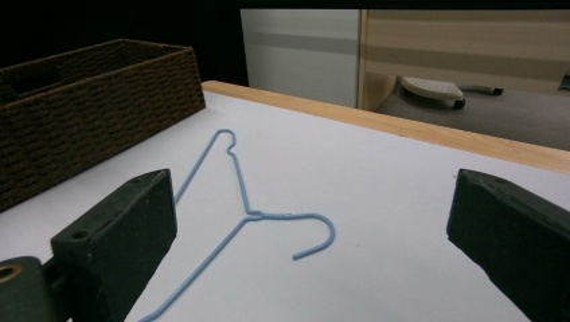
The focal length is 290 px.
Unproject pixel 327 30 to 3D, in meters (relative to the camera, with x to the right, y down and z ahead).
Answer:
(0.215, -0.656, 1.462)

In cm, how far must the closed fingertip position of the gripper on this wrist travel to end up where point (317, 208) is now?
22.7

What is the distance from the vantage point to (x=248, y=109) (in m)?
0.572

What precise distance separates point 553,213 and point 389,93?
199.8 cm

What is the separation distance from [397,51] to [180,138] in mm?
1215

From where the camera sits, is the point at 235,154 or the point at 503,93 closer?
the point at 235,154

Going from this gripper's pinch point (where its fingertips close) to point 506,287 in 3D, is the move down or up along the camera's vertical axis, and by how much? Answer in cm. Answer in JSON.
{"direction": "down", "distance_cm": 2.6}

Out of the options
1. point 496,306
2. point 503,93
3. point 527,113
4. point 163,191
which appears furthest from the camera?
point 503,93

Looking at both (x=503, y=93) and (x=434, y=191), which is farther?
(x=503, y=93)

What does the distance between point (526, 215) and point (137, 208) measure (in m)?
0.092

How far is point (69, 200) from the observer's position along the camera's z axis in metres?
0.387

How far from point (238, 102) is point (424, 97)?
1.605 metres

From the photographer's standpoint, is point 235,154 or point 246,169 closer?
point 246,169

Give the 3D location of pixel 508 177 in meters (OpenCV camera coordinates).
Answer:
(0.265, 0.020, 0.342)

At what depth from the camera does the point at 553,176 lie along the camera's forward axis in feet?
1.103

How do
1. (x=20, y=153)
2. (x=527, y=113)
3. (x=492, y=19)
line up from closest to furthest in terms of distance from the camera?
(x=20, y=153)
(x=492, y=19)
(x=527, y=113)

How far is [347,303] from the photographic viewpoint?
0.784ft

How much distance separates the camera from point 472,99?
1.739 m

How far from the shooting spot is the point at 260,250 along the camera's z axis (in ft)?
0.959

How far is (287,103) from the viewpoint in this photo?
0.611 meters

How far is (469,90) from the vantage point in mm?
1855

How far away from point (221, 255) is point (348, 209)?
144mm

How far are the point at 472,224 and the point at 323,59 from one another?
1.580 m

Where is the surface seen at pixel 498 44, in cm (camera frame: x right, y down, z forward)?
(83.3, -45.3, 113.1)

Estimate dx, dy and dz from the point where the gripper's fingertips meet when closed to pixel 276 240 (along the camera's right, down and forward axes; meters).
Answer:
(-0.017, 0.076, 0.187)

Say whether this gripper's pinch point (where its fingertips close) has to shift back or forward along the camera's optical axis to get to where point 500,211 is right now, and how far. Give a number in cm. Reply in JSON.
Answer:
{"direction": "back", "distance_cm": 3.9}

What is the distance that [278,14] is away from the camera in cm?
155.4
